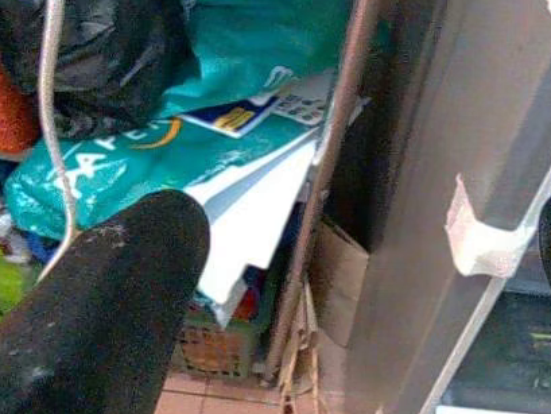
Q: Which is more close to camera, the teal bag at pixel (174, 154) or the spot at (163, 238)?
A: The spot at (163, 238)
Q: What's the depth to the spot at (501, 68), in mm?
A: About 247 mm
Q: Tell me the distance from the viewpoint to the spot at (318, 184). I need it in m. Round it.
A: About 0.53 m
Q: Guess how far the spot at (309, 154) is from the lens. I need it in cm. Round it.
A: About 52 cm
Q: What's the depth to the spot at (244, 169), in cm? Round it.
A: About 50 cm
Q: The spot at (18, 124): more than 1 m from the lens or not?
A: No
